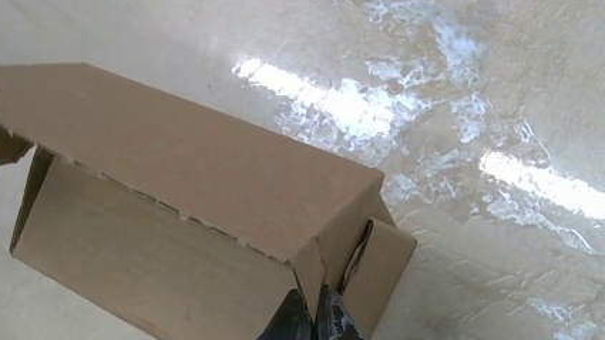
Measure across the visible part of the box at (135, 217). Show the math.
Actual span ≈ 6.8 cm
Opposite edges: (103, 306), (179, 99)
Span in pixels = √((179 - 103)² + (306 - 99)²) = 221 px
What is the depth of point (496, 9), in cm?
24.1
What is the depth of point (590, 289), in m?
0.227
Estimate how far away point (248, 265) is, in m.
0.161
